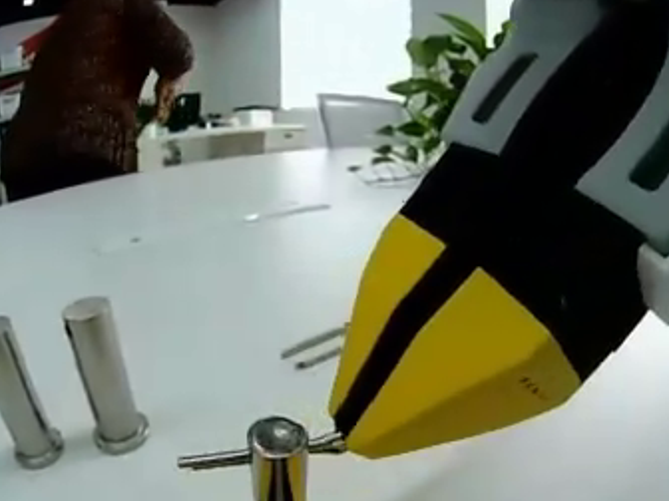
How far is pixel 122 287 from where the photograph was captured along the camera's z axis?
0.303m

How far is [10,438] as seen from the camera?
0.139m

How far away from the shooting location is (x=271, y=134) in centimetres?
325.1

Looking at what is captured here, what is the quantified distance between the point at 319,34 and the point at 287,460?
13.806 ft

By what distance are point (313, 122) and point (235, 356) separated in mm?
3955

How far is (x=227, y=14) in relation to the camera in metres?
4.842

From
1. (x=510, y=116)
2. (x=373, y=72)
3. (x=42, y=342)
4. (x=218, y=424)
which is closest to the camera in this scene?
(x=510, y=116)

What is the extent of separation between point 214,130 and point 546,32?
3.390 metres

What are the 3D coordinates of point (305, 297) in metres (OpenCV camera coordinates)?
(-0.020, 0.033, 0.294)

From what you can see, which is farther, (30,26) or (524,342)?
(30,26)

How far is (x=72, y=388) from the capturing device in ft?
0.592

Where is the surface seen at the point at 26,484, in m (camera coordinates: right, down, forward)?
(-0.124, 0.090, 0.117)

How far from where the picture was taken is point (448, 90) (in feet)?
2.478

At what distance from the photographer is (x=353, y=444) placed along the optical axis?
0.080m

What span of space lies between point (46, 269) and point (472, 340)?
1.348 feet

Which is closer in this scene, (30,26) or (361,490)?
(361,490)

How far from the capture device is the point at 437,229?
0.089m

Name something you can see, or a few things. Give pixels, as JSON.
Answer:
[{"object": "cotter pin", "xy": [210, 460]}]
